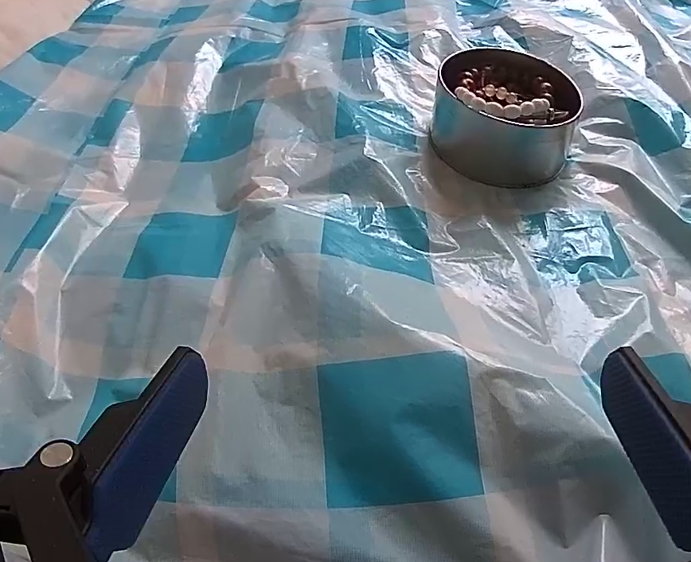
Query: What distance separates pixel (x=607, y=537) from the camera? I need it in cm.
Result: 13.9
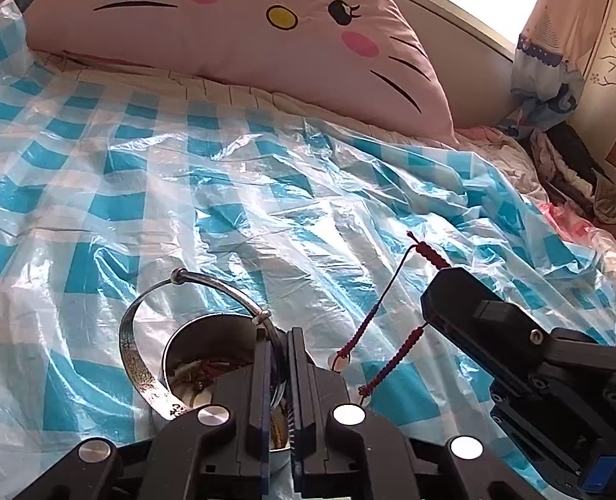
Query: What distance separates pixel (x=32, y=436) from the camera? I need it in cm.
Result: 14.6
